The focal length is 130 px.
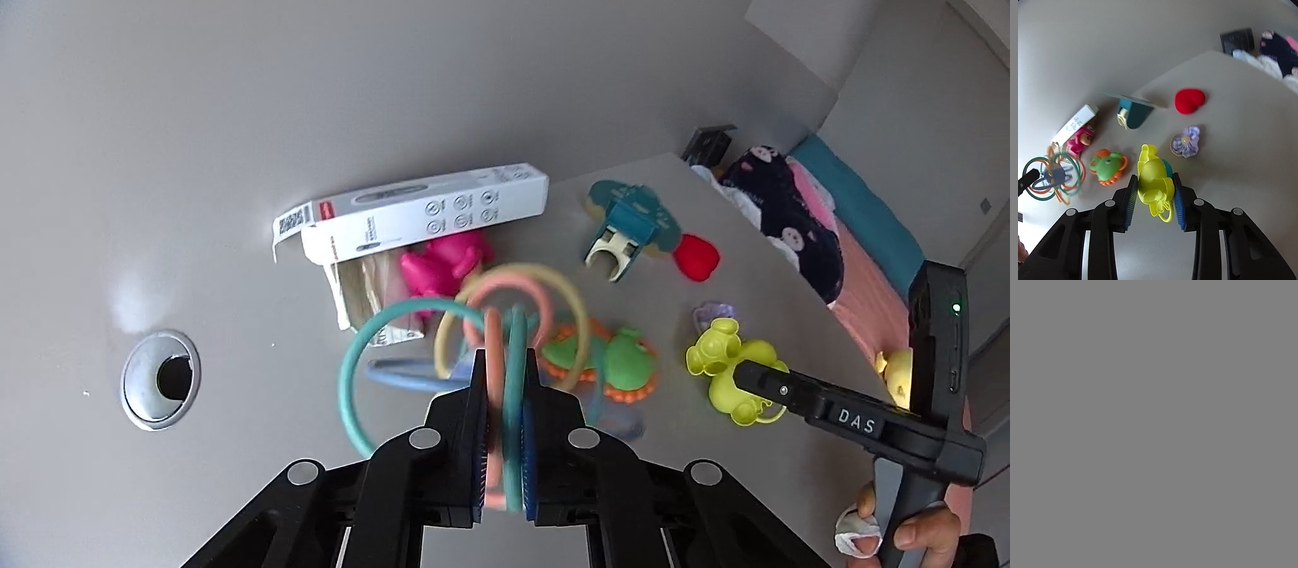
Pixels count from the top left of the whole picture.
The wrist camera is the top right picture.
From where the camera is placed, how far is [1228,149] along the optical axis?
0.141 metres

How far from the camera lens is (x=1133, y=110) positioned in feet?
0.643

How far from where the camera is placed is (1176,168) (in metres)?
0.156

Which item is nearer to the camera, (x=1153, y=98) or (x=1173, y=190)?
(x=1173, y=190)

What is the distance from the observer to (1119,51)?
0.215m

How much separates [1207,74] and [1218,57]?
84 mm

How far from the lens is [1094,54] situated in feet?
0.644

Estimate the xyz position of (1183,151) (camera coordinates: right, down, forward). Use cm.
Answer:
(3.0, 1.3, 15.3)

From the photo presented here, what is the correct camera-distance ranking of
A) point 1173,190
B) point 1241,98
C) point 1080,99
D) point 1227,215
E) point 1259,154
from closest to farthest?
point 1227,215, point 1173,190, point 1259,154, point 1241,98, point 1080,99

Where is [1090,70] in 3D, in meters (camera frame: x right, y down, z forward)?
(-0.134, -0.143, 0.215)

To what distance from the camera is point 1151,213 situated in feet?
0.372

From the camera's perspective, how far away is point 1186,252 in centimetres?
9.8

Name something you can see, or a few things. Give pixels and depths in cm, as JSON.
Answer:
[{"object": "yellow toy", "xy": [1154, 179], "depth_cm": 10.5}, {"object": "grey worktop", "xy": [1240, 161], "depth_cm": 12.7}]

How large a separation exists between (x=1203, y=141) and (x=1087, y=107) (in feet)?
0.662

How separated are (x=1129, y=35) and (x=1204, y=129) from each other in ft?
0.745

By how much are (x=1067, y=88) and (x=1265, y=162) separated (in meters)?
0.354

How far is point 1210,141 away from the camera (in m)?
0.157

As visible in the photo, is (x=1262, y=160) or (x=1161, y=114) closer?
(x=1262, y=160)
